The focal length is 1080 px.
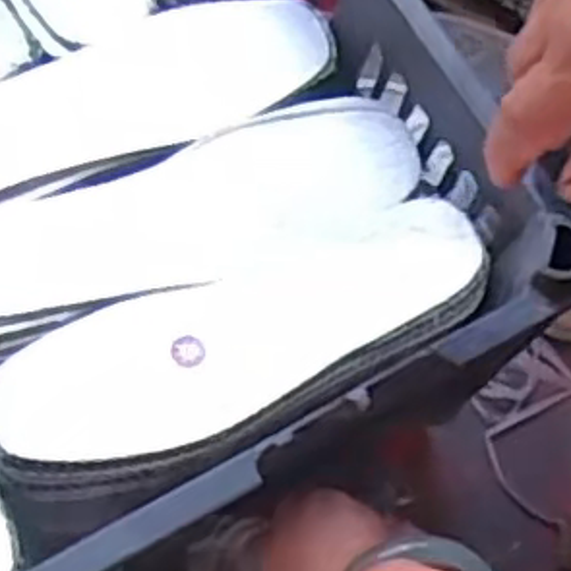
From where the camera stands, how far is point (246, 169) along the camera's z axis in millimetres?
503

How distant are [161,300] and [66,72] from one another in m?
0.14

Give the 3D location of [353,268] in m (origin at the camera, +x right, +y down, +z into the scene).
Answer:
(0.030, -0.008, 0.482)

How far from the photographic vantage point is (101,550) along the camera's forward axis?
37.7 cm

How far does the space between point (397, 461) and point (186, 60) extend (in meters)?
0.27

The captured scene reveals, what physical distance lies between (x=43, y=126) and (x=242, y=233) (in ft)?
0.37

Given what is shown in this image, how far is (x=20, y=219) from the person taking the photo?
48.2cm

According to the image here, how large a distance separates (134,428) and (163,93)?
0.583ft

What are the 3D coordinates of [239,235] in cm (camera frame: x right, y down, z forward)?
(-2.1, -2.3, 49.0)

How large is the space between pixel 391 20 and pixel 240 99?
3.20 inches

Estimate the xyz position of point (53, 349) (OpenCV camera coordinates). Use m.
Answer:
(-0.096, 0.026, 0.443)

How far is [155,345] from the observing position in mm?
456

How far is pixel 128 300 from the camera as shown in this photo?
0.47 m

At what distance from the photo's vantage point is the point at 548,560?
667mm

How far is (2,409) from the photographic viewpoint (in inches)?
16.69

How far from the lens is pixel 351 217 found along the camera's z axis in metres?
0.49

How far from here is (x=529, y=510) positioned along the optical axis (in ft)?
2.24
